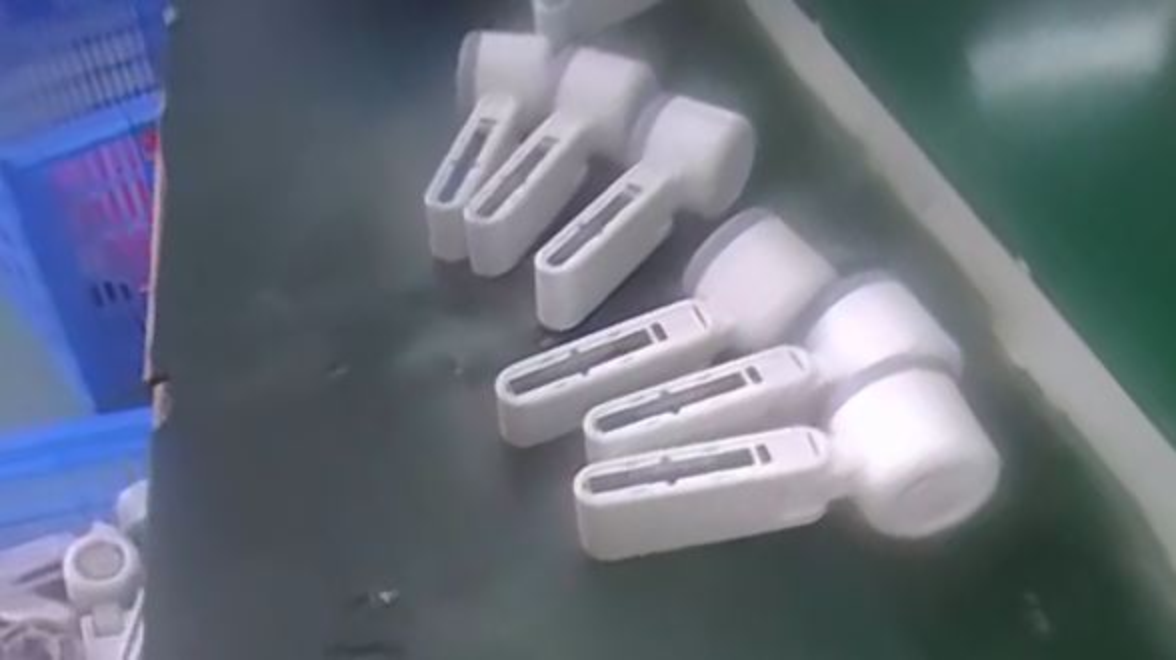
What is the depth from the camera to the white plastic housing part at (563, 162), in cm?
59.8
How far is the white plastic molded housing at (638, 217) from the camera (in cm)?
56.3
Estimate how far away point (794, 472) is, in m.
0.421
